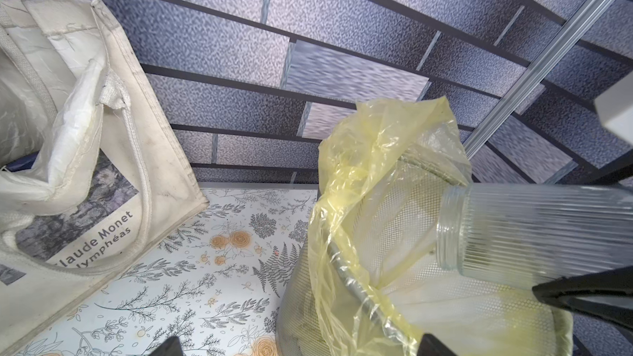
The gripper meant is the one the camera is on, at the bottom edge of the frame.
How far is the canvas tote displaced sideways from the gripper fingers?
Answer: 23.2 cm left
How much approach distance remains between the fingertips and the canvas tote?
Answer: 21.6 cm
